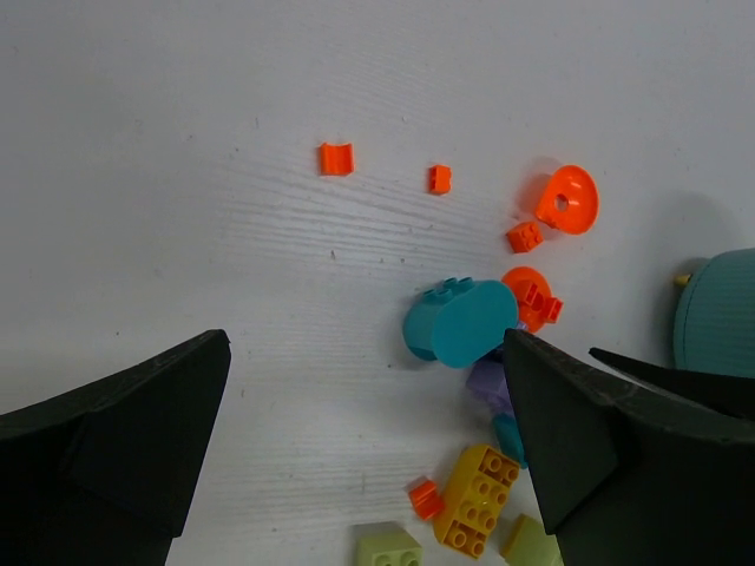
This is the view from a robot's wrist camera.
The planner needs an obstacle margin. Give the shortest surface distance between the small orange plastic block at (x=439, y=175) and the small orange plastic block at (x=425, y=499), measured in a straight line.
174 mm.
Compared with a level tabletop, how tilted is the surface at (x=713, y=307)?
84 deg.
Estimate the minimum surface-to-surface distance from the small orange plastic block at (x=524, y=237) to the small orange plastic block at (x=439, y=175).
53 mm.
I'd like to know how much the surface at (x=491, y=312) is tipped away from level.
1 deg.
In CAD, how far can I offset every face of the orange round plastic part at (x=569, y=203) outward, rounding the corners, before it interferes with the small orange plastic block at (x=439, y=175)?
62 mm.
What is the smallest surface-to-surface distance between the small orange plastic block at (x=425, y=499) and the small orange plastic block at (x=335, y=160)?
187 mm.
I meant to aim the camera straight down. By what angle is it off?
25 deg.
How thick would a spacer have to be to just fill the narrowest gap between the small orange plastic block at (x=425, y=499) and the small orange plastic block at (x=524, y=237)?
155 mm.
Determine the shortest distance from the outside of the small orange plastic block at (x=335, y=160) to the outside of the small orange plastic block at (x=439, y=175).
53 mm.
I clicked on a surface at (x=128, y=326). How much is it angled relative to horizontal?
0 deg.
